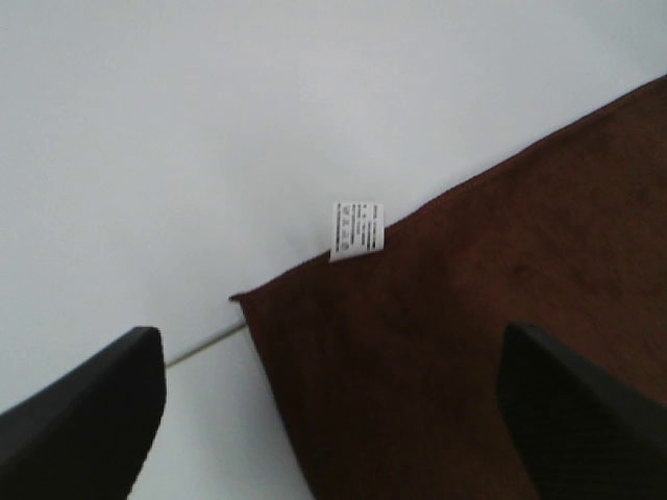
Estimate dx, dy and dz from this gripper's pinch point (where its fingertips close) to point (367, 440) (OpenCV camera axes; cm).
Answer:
(1.6, 6.2, 10.6)

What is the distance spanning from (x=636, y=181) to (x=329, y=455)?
201 mm

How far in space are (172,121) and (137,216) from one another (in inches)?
2.56

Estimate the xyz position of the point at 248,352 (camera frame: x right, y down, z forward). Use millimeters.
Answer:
(-40, 61, 251)

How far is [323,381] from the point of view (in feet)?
0.781

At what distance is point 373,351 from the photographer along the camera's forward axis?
0.242 metres

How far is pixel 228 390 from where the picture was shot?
0.245 meters

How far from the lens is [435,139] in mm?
289

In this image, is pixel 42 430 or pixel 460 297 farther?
pixel 460 297

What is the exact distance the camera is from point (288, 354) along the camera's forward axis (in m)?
0.244

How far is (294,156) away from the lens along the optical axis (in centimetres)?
29.5

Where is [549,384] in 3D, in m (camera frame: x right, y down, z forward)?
(0.041, 0.030, 0.098)

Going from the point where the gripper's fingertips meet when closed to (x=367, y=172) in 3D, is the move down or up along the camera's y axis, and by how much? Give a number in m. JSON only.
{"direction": "up", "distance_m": 0.062}

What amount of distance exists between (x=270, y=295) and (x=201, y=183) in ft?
0.268

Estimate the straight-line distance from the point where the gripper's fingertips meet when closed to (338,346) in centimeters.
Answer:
12.6

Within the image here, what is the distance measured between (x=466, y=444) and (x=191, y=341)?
137 mm

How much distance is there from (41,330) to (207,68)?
182 mm

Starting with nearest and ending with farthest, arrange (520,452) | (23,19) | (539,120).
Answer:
(520,452)
(539,120)
(23,19)

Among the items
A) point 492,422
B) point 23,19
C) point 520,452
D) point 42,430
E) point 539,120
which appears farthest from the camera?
point 23,19

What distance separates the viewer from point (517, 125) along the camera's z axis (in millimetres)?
287

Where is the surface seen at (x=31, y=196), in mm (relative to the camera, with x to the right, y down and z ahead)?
(-176, -18, 304)

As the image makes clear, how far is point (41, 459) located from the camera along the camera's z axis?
7.1cm

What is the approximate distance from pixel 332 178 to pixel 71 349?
0.528 ft

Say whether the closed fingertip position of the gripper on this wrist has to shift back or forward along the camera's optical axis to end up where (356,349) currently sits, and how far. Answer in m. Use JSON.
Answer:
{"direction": "forward", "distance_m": 0.122}

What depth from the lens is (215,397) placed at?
0.244 metres

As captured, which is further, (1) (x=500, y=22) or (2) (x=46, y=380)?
(1) (x=500, y=22)

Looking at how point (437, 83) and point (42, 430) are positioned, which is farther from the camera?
point (437, 83)
